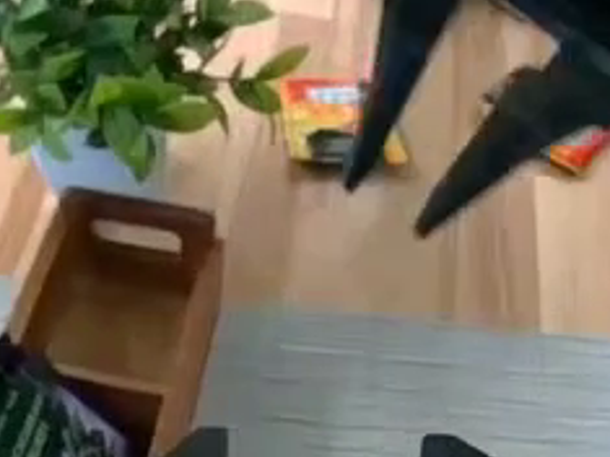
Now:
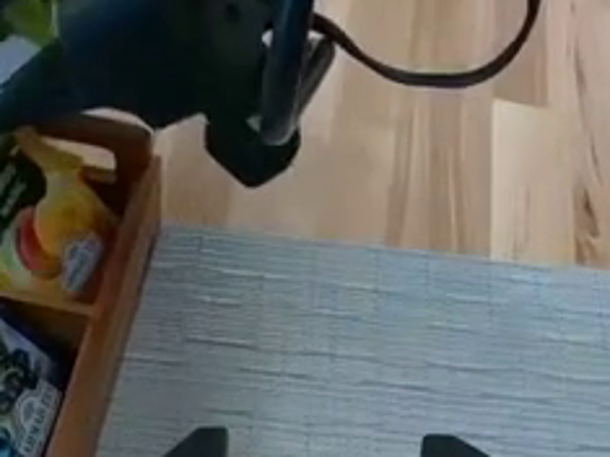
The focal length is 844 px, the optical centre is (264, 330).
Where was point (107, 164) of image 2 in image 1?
[173, 247]
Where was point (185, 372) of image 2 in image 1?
[250, 448]
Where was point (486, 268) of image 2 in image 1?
[539, 340]
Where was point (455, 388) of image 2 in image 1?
out of view
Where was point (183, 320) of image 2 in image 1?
[245, 396]
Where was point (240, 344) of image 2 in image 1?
[302, 419]
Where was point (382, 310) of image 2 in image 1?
[439, 383]
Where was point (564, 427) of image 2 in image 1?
out of view
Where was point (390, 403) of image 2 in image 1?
out of view
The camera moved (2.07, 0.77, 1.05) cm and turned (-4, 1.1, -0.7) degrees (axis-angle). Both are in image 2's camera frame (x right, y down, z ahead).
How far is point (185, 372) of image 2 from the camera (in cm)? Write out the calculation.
In image 1: (250, 448)
Lens distortion: small
Corrected for the turn = (250, 448) rotated by (4, -1.1, 0.7) degrees = (233, 388)
Disparity in x = 233 − 185 = 48 px
Pixels from centre = 233 − 264 = -31 px
Depth = (focal length × move right − pixels from centre × move ahead) / disparity = (844 × 2.07 − (-31) × 1.05) / 48 = (1747.08 − (-32.55)) / 48 = 1779.63 / 48 = 37.1 cm
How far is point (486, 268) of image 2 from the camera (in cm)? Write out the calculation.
In image 1: (539, 340)
Lens distortion: small
Corrected for the turn = (539, 340) rotated by (4, -1.1, 0.7) degrees = (522, 284)
Disparity in x = 522 − 486 = 36 px
Pixels from centre = 522 − 264 = 258 px
Depth = (focal length × move right − pixels from centre × move ahead) / disparity = (844 × 2.07 − 258 × 1.05) / 36 = (1747.08 − 270.9) / 36 = 1476.18 / 36 = 41.0 cm
